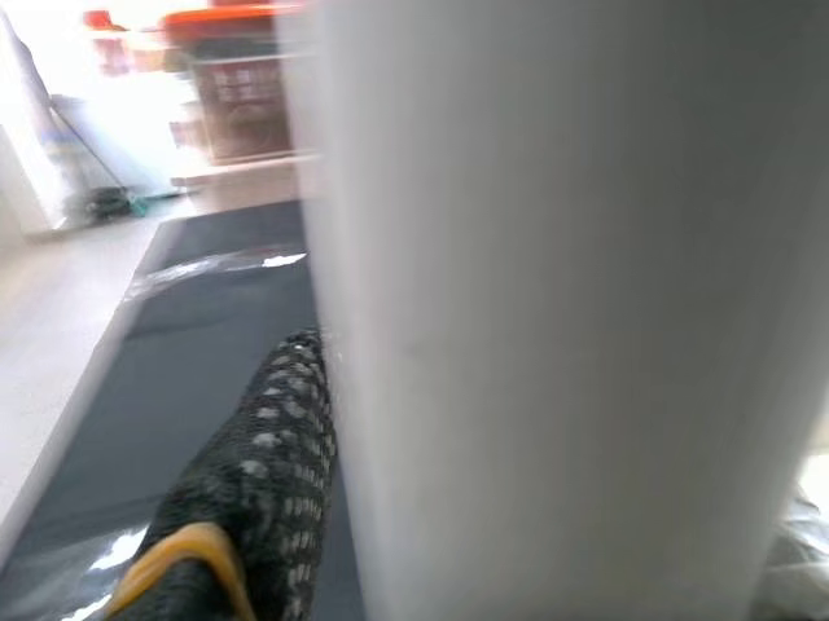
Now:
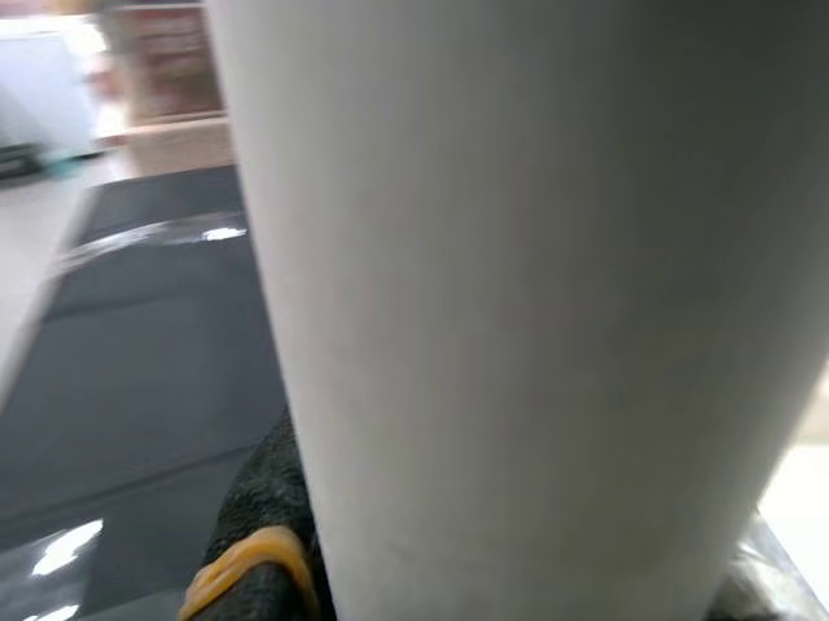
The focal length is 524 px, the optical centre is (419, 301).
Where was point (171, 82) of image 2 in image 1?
[245, 126]
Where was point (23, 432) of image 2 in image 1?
[94, 439]
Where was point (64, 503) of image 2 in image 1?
[122, 504]
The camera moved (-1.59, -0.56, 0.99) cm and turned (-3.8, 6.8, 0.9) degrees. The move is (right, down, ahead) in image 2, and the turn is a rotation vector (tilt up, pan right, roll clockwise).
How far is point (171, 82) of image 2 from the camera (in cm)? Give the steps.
Same point in image 1: (245, 126)
Lens distortion: small
Without the rotation = (245, 126) rotated by (3.8, -6.8, -0.9) degrees = (164, 80)
Shift in x = 164 - 171 = -7 px, too small to triangulate
Depth ≈ 95.1 cm
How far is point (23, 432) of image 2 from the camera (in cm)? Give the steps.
Same point in image 1: (94, 439)
Lens distortion: small
Without the rotation = (94, 439) rotated by (3.8, -6.8, -0.9) degrees = (9, 418)
Shift in x = 9 - 23 = -14 px
Pixels from centre = 9 - 419 = -410 px
Depth = (focal length × move right - pixels from centre × move ahead) / shift = (524 × (-1.59) - (-410) × 0.99) / (-14) = (-833.16 - (-405.9)) / (-14) = -427.26 / (-14) = 30.5 cm
